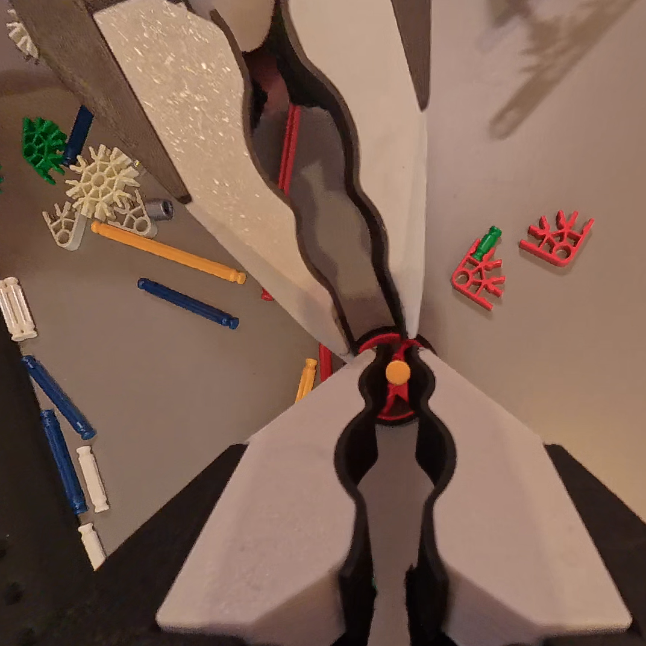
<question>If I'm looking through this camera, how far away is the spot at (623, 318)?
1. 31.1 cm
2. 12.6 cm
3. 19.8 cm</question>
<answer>3</answer>
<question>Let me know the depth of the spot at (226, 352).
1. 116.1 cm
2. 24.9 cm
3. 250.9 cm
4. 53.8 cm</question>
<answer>2</answer>
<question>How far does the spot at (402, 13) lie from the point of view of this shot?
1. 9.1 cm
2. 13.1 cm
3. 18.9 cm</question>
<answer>2</answer>
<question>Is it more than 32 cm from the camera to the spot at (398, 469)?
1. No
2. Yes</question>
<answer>1</answer>
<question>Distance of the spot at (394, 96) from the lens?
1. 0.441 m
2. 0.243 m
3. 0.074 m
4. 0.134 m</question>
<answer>4</answer>
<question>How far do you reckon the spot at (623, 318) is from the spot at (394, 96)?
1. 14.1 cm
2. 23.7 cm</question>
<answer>1</answer>
